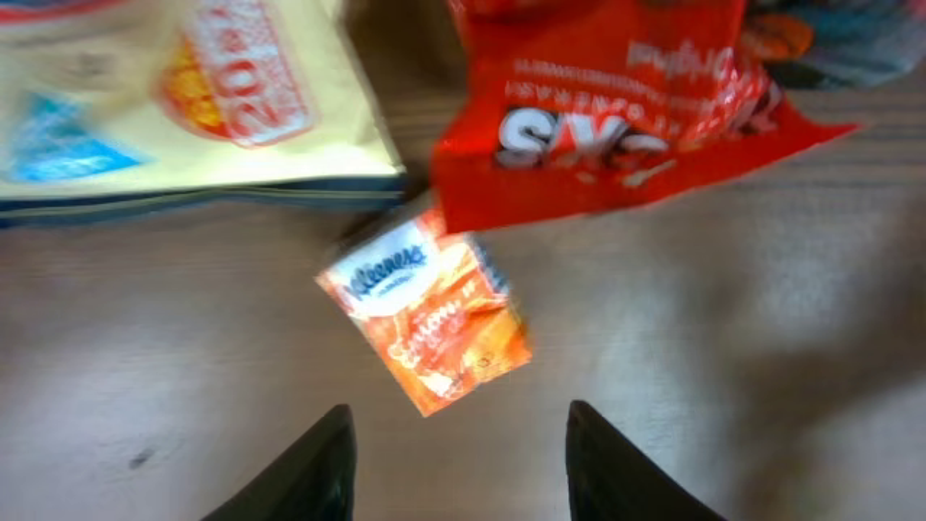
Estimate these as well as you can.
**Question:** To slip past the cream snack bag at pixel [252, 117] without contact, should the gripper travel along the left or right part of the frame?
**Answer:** right

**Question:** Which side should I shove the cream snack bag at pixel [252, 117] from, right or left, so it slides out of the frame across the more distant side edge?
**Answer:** left

